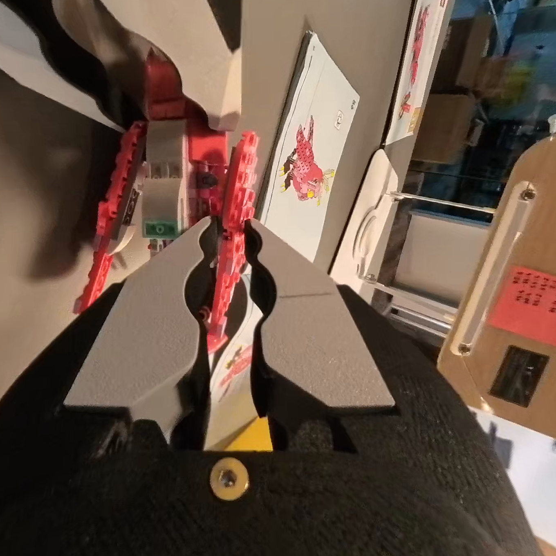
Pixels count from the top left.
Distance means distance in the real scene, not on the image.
(1) Quick check: how far is the spot at pixel [107, 213] from the spot at pixel [197, 224]?
Solution: 5.3 centimeters
(2) What's the depth to the spot at pixel [107, 213]?
Solution: 13.9 centimeters
(3) From where this photo was taken, how far away is the spot at pixel [214, 378]?
Solution: 30.5 centimeters
(4) Quick one: depth of the spot at pixel [16, 49]?
Solution: 8.4 centimeters
